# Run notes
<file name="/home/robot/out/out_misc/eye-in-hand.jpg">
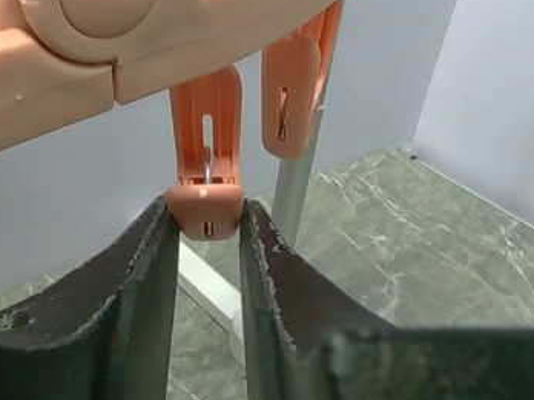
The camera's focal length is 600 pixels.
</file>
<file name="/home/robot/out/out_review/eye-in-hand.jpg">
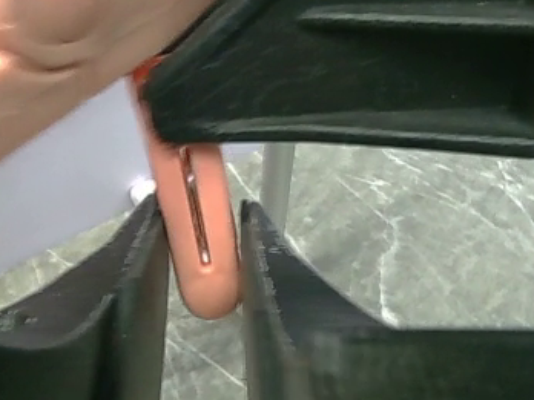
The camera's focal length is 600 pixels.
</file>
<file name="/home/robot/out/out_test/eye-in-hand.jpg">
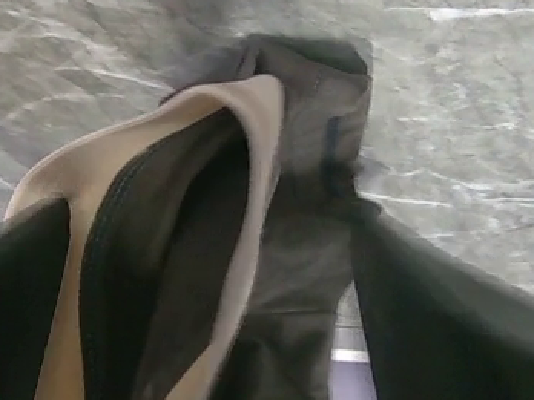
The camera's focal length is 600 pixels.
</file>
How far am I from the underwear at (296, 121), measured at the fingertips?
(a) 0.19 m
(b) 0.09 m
b
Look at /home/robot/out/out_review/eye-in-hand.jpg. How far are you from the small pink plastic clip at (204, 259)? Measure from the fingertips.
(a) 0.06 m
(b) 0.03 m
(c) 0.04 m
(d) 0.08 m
b
